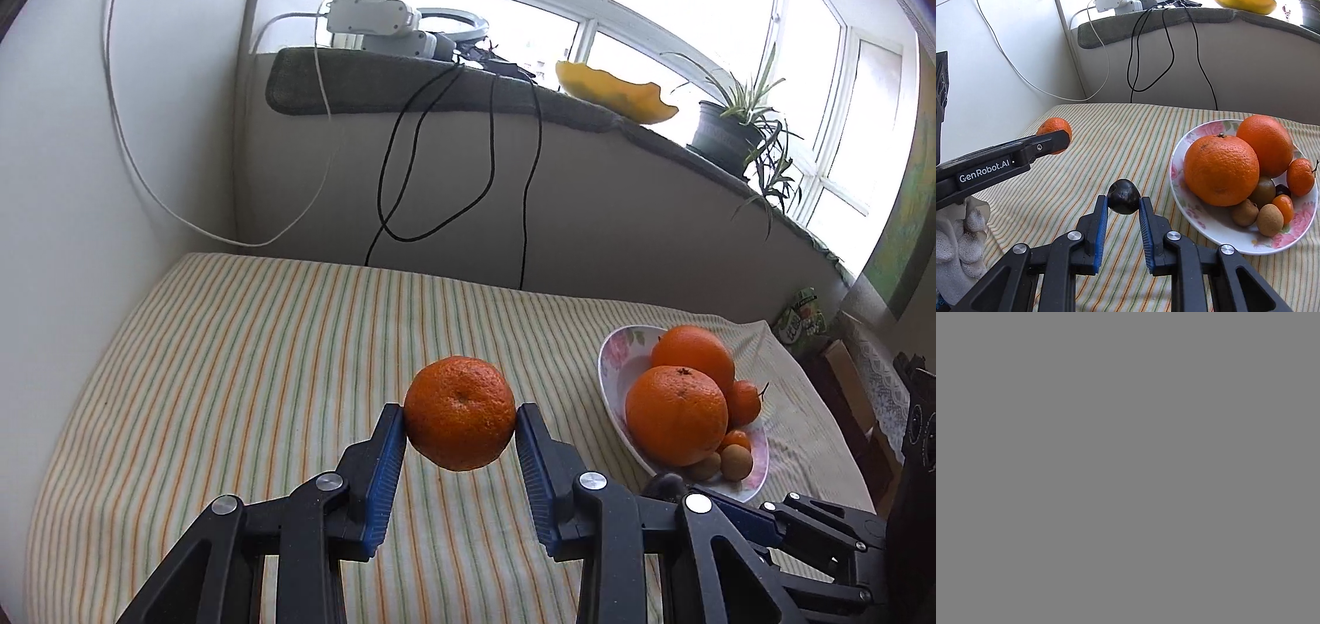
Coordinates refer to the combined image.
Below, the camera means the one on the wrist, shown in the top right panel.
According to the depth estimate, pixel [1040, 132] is 162 millimeters from the camera.
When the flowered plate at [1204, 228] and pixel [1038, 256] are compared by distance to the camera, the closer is pixel [1038, 256].
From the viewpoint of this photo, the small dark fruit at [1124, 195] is 115 millimeters away.
